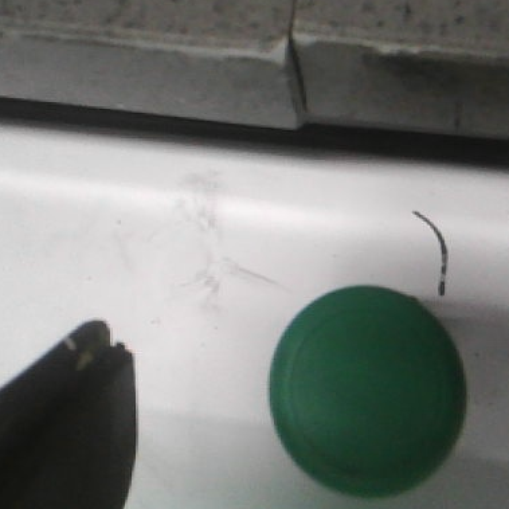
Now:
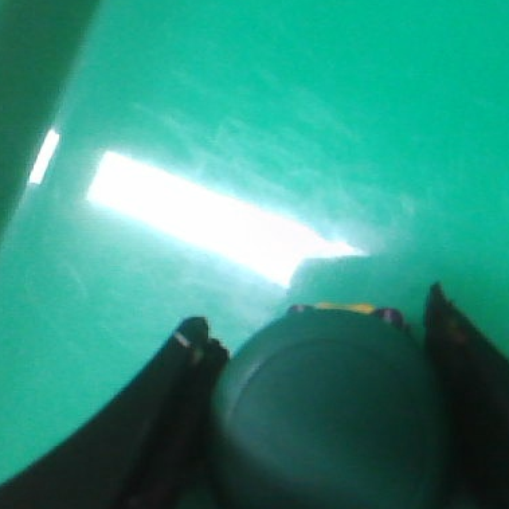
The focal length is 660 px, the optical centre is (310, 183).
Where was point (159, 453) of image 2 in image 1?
on the gripper
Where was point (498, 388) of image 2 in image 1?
on the gripper
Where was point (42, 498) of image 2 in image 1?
on the gripper
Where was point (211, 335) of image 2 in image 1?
on the gripper
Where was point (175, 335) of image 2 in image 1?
on the gripper
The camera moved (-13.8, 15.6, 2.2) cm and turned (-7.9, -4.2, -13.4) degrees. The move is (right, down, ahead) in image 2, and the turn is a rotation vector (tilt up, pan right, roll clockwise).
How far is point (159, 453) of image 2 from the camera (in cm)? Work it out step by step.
Same point in image 1: it moves with the camera, so can't triangulate
Depth ≈ 8.2 cm
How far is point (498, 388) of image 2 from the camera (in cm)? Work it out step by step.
Same point in image 1: it moves with the camera, so can't triangulate
Depth ≈ 8.6 cm
